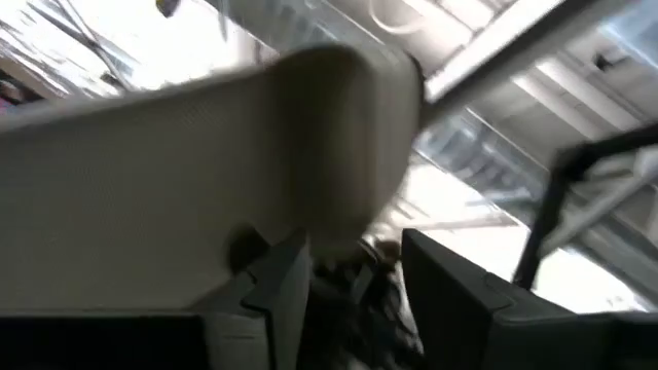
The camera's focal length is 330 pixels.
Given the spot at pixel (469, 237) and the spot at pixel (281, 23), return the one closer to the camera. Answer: the spot at pixel (281, 23)
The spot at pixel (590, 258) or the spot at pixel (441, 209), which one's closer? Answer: the spot at pixel (590, 258)
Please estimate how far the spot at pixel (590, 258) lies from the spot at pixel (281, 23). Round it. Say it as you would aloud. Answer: two hundred eighty-eight centimetres
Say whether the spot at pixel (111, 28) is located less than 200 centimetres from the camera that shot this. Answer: no
